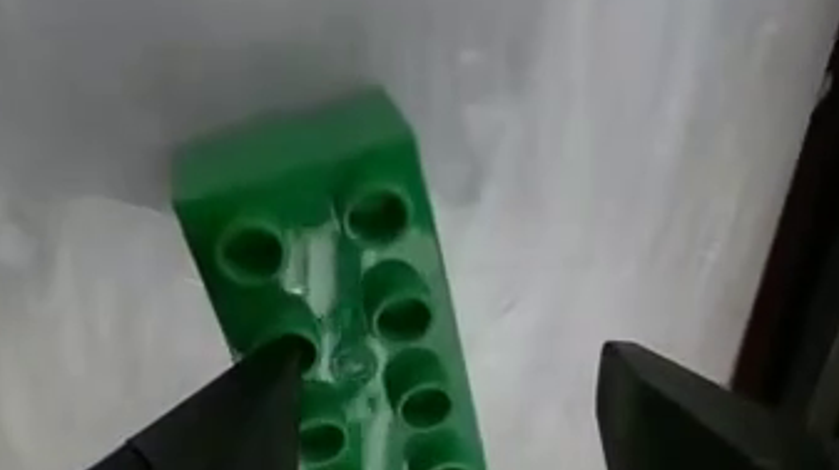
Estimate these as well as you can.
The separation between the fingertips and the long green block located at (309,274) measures 23 mm.
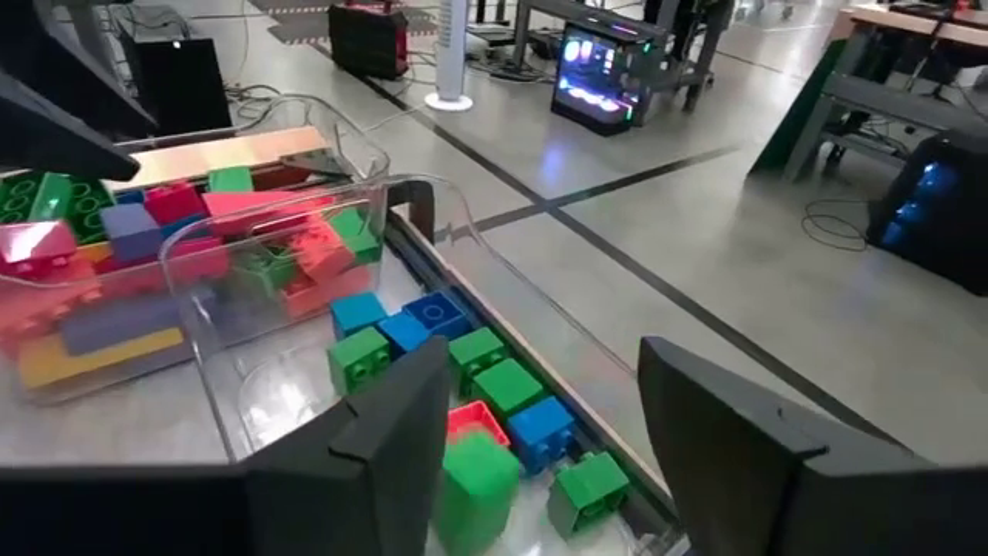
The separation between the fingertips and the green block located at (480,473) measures 135 mm.
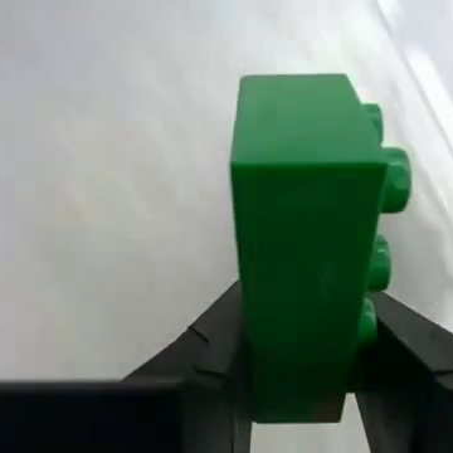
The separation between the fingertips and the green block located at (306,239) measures 52 mm.
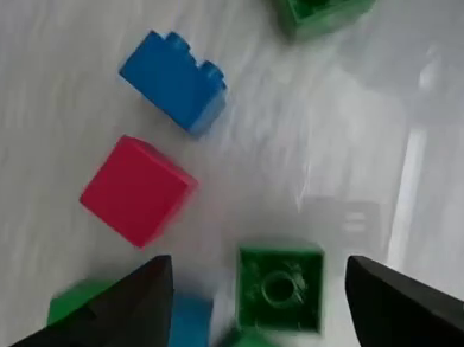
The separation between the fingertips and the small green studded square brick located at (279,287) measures 37 mm.
